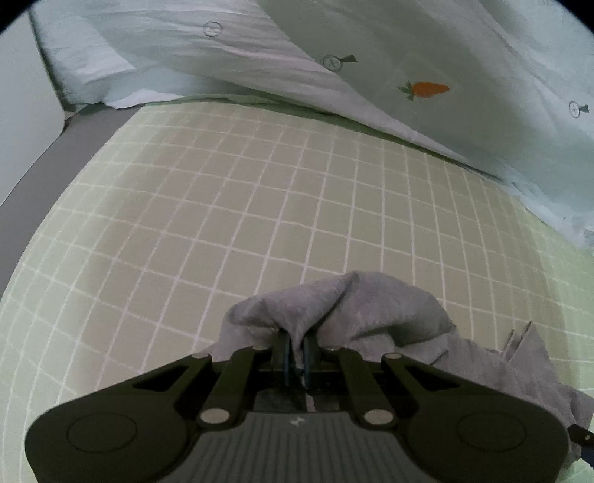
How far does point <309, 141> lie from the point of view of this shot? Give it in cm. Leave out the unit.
34.7
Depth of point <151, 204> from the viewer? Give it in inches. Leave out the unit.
10.6
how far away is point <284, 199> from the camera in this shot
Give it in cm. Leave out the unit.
28.8
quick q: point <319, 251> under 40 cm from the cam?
yes
